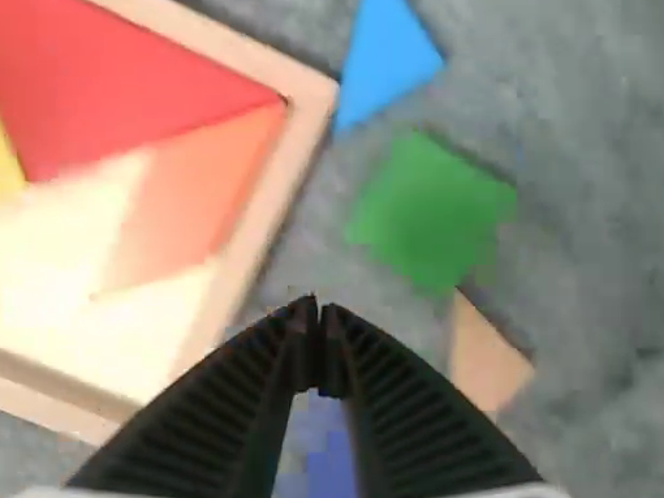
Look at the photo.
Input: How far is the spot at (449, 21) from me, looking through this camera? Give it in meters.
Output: 0.158 m.
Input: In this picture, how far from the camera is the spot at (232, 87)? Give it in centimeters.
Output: 15.3 cm.
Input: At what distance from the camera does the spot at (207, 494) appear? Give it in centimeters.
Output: 8.0 cm.
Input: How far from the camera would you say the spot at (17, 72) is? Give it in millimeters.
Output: 151 mm.
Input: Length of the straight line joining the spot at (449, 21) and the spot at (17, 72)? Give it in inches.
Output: 4.5 in.
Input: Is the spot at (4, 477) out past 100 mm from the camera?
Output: Yep.
